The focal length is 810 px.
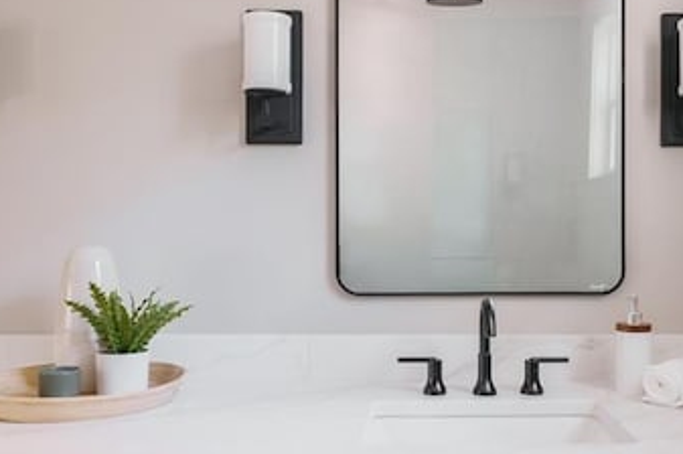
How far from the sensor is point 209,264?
6.21 feet

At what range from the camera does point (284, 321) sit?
6.17ft

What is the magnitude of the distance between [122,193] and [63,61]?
32cm

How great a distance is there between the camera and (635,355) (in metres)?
1.63

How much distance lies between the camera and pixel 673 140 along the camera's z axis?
175 cm

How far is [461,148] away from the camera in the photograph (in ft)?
5.93

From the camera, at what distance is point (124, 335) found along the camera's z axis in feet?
5.43

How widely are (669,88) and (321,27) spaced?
801 mm

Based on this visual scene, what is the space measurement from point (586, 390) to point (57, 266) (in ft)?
3.96

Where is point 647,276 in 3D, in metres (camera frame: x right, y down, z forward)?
(0.70, 0.11, 1.79)

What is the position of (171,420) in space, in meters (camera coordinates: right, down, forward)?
(-0.30, 0.35, 1.53)

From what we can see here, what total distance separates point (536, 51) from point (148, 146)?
0.90 m

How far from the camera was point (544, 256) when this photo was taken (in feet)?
5.92

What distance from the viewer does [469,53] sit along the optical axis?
1.80 meters

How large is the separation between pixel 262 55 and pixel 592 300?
906 millimetres

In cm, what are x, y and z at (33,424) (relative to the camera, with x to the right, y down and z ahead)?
(-54, 35, 153)

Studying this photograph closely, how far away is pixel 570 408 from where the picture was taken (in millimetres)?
1626

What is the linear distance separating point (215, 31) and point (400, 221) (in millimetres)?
599
